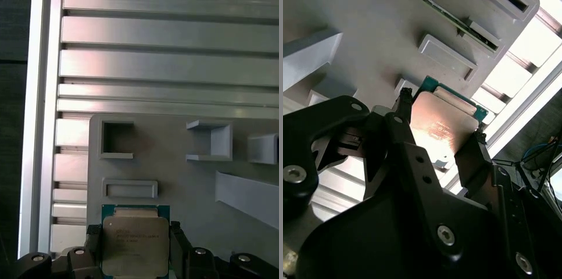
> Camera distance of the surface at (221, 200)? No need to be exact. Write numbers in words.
two hundred fifty-two millimetres
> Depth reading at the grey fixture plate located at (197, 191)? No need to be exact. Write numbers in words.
two hundred fifty-eight millimetres
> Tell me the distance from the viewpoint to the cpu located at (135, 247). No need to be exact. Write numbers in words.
one hundred forty-five millimetres
